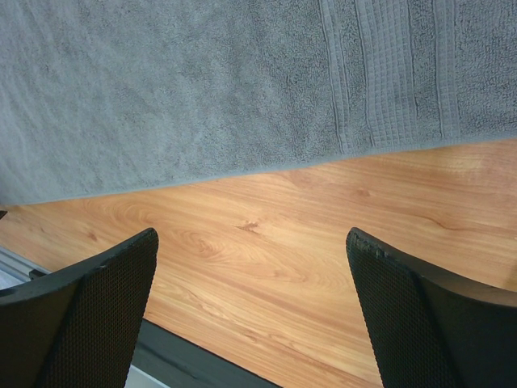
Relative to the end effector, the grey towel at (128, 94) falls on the left.
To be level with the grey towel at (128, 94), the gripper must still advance 18.6 centimetres.
